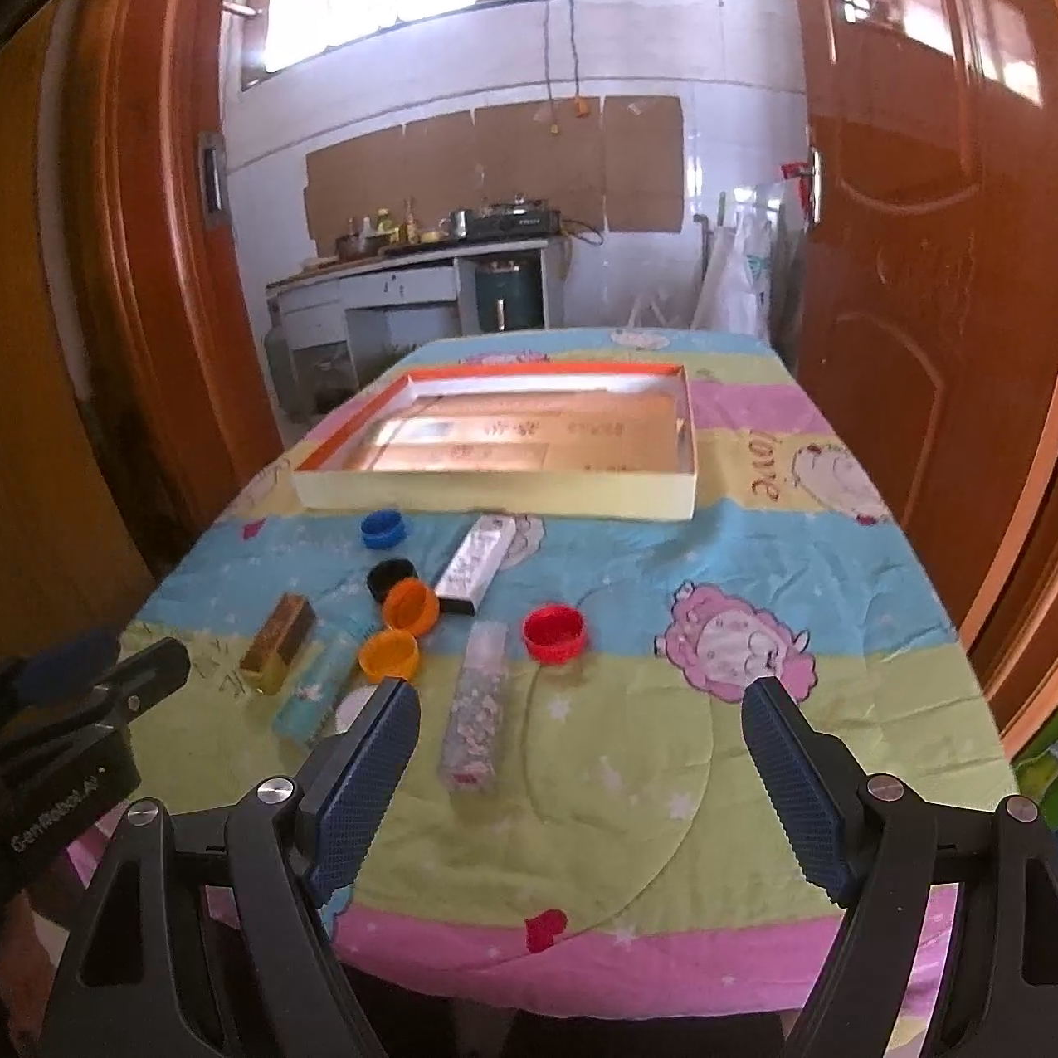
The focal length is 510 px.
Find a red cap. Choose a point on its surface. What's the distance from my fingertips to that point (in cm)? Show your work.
Where the fingertips would meet: at (589, 688), depth ≈ 12.9 cm
Red cap: at (555, 633), depth ≈ 25.0 cm
Forward = object depth − fingertip depth = 25.0 − 12.9 = 12.1 cm
Right of the fingertips ≈ -1.5 cm
Down from the fingertips ≈ 0.6 cm
Distance = √(forward² + right² + down²) = √(12.1² + (-1.5)² + 0.6²) = 12.2 cm
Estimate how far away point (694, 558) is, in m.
0.291
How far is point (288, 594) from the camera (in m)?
0.262
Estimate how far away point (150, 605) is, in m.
0.272
